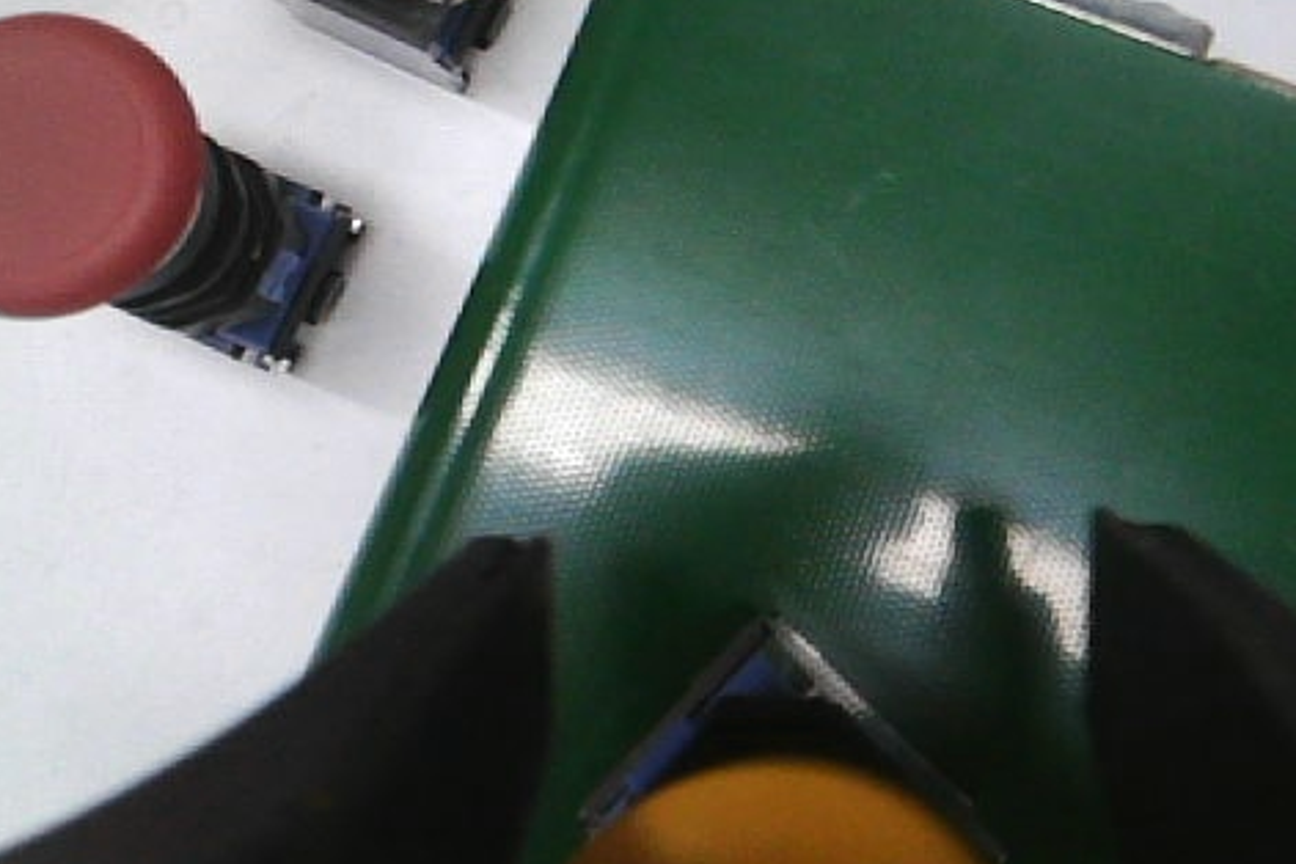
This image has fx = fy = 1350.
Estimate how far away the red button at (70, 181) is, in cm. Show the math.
Real size: about 3.6 cm
Endpoints: (70, 17), (70, 312)
Size in the image = 312 - 17 = 295 px
Distance from the camera = focal length * real size / size in the image = 1350 * 3.6 / 295 = 16.5 cm
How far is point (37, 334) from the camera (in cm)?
23.8
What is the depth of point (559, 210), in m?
0.172
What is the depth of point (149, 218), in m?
0.166
